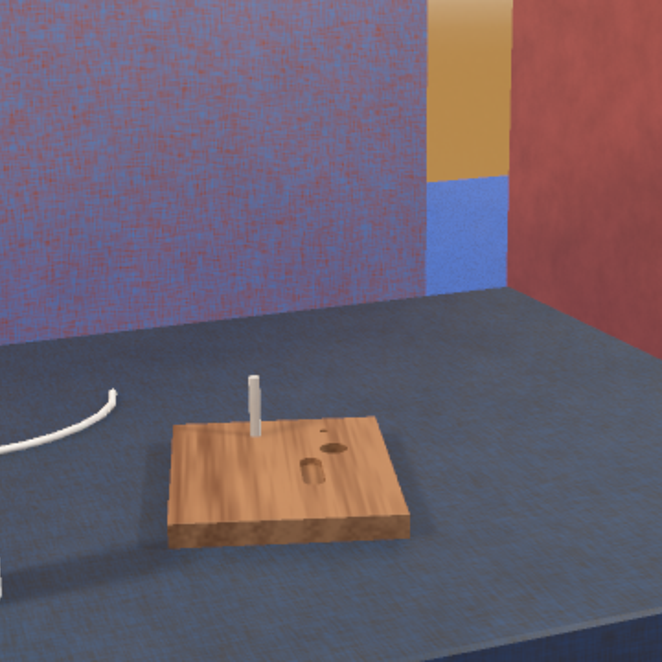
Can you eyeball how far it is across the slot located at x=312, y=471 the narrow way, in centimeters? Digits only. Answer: 1.2
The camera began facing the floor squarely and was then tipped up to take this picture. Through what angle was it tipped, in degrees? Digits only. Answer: 74
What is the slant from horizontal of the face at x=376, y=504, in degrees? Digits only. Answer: 0
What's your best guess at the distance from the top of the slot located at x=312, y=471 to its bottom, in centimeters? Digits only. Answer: 0.4
